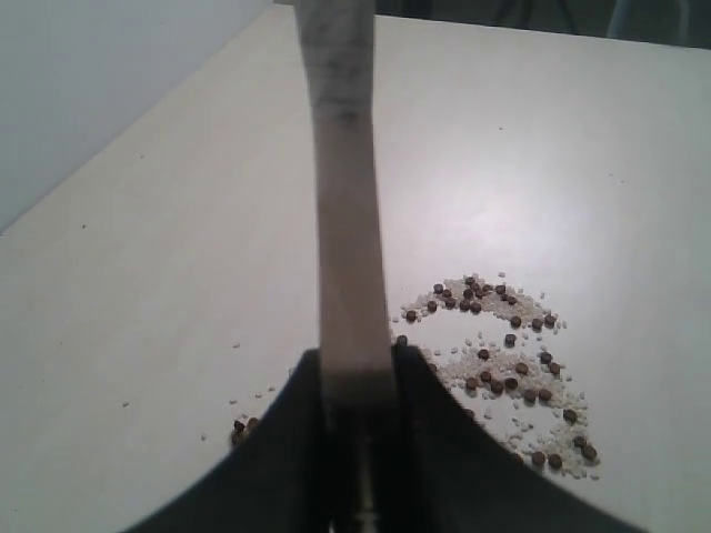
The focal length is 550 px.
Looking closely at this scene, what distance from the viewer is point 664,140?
2.006ft

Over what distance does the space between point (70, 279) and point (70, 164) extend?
15.6cm

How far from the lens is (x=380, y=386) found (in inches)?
3.63

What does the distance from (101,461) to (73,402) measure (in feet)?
0.162

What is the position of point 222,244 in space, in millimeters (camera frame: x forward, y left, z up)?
(467, 112, -3)

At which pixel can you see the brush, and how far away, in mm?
[347,222], 100 mm

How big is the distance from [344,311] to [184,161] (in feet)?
1.658

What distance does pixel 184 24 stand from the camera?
0.677 metres

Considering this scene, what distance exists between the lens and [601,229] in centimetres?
49.1

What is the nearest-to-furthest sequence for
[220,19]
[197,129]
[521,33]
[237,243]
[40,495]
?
[40,495]
[237,243]
[197,129]
[220,19]
[521,33]

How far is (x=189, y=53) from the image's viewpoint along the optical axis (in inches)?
27.55

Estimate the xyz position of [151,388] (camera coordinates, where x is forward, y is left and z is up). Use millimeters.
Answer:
(359, 132, -96)

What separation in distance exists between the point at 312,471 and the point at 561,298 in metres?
0.387

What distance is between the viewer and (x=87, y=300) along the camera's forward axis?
1.363 ft

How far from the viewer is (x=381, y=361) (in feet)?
0.304

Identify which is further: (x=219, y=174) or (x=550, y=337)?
(x=219, y=174)

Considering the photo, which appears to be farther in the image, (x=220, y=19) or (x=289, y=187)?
(x=220, y=19)

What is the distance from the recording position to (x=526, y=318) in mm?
410
